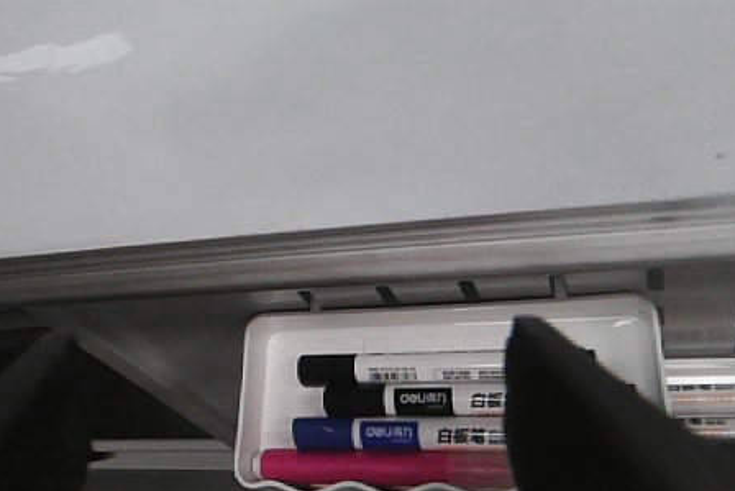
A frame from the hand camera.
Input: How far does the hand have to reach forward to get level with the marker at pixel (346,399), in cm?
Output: Approx. 23.5 cm
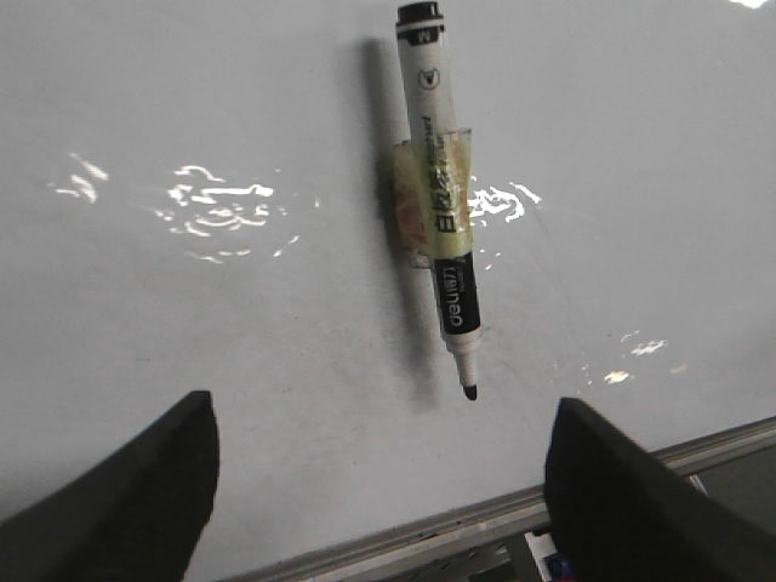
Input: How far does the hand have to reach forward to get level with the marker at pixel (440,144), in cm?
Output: Approx. 9.4 cm
